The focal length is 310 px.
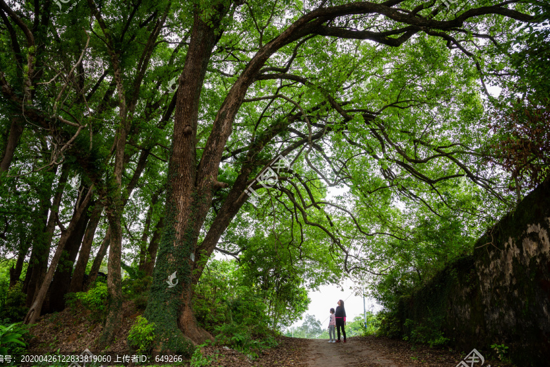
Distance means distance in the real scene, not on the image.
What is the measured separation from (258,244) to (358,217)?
4.09 meters

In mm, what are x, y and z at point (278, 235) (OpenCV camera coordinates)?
(116, 1980, 11800)

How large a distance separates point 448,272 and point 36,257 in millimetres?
12027

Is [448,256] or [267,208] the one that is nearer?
[448,256]

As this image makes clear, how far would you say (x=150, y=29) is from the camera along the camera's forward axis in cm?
974

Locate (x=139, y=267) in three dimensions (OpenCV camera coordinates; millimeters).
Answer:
(-4824, 2981, 10851)

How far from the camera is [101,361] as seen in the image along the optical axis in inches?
226

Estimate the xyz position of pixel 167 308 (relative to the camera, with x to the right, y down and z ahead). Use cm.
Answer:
(-201, 232, 571)

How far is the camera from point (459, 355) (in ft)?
19.9

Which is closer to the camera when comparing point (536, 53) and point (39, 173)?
point (536, 53)

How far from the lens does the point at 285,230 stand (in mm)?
11834

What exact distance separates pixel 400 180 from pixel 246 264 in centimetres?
646

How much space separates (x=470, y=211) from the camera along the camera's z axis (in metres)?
7.30

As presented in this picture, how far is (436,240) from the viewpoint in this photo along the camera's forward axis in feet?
25.5

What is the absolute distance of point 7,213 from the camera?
6864mm

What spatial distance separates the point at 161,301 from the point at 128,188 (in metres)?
5.23

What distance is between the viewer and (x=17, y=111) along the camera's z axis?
217 inches

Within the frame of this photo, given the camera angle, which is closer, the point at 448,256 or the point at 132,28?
the point at 448,256

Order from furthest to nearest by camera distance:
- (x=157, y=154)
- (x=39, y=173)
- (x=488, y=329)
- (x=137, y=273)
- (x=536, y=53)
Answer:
(x=157, y=154), (x=137, y=273), (x=39, y=173), (x=488, y=329), (x=536, y=53)

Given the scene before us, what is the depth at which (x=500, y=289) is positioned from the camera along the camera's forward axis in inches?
210

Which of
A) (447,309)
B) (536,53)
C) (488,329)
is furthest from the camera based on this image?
(447,309)

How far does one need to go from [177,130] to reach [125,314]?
495 cm

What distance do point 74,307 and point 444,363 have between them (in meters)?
9.80
